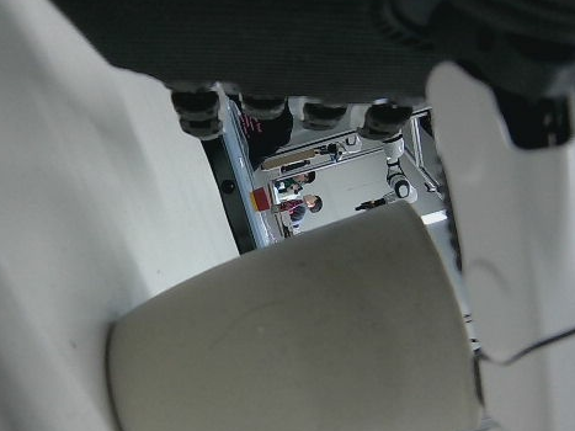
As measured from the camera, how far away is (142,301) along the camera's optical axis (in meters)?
0.231

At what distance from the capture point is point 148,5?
8.0cm

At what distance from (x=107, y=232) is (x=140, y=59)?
0.135 meters

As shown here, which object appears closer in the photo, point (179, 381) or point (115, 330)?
point (179, 381)

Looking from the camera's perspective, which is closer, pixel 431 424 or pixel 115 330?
pixel 431 424

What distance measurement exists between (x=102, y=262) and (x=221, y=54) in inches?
5.21

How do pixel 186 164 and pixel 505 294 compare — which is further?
pixel 186 164

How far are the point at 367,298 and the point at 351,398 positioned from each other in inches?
1.09

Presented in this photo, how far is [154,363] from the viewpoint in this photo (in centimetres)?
17.0

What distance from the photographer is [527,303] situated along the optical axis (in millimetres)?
83

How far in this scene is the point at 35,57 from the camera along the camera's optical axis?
0.192m

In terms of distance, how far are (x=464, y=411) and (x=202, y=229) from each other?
0.279 metres

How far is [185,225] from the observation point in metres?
0.356

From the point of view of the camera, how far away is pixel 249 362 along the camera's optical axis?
0.526 ft

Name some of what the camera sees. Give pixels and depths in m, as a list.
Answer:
- cup (296, 352): 0.157 m

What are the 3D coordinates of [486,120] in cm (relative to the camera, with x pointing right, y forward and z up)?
(2.6, 7.5, 1.2)

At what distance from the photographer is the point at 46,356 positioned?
14.3 centimetres

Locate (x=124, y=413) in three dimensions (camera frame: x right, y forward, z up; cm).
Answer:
(-5.0, 17.2, -6.1)
